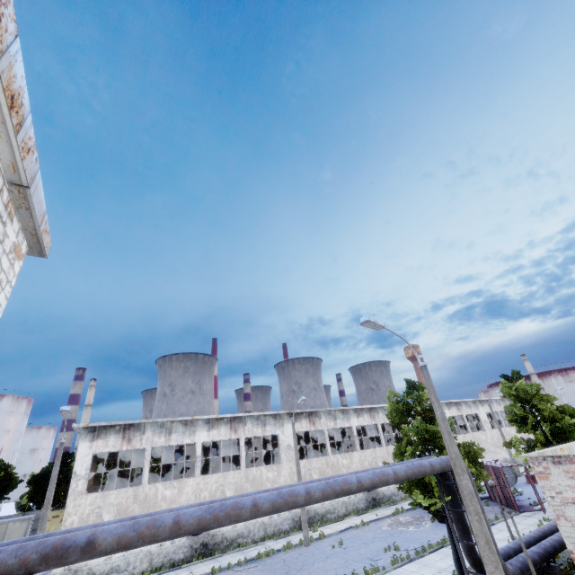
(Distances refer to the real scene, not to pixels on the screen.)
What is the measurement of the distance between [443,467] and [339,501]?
21409 mm

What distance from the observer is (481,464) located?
15.0 metres

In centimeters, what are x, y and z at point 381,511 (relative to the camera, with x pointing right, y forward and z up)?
(945, 2894, -2256)

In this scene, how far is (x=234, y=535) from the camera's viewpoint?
2364 cm

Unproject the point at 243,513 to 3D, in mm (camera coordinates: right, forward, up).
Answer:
(-1279, 8266, -6496)

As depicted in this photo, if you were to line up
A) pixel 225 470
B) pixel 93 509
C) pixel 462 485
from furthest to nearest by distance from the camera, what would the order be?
pixel 225 470 → pixel 93 509 → pixel 462 485

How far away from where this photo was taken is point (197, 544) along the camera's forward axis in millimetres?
22266

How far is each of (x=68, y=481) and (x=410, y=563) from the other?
42.6 metres

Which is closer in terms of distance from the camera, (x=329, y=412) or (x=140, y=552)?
(x=140, y=552)

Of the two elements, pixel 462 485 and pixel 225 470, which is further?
pixel 225 470

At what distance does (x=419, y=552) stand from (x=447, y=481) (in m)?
7.78

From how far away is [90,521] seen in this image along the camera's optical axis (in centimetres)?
2014

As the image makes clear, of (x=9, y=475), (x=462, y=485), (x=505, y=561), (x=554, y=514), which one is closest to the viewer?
(x=462, y=485)

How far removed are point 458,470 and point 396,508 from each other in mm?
24817

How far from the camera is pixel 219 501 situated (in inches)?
357

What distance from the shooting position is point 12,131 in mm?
4227

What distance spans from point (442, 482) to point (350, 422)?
71.3ft

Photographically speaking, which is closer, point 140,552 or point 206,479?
point 140,552

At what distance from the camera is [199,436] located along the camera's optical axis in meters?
25.9

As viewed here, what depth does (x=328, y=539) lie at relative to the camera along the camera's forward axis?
2266 centimetres

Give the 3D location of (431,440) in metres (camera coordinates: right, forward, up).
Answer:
(7.52, 14.98, -7.98)

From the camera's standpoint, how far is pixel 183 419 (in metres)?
25.5

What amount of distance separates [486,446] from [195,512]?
5112 cm
